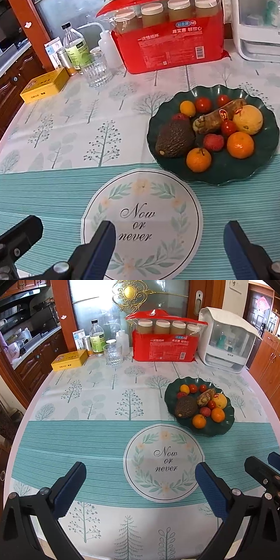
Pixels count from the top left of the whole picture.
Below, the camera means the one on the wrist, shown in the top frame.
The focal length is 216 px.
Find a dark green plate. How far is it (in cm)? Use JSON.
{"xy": [270, 146], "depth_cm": 33.0}
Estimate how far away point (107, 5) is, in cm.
40.7
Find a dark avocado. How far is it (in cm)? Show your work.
Location: (175, 138)
Opposite edges: (156, 138), (194, 138)
Size in the image = 194 - 156 = 38 px
Physical size ~ 6.2 cm
Depth = focal length * physical size / size in the image = 216 * 6.2 / 38 = 35.2 cm
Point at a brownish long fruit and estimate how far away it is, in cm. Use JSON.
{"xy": [215, 119], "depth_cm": 35.1}
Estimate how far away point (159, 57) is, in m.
0.526
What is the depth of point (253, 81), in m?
0.465
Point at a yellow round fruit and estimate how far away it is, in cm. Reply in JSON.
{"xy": [247, 119], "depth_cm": 34.3}
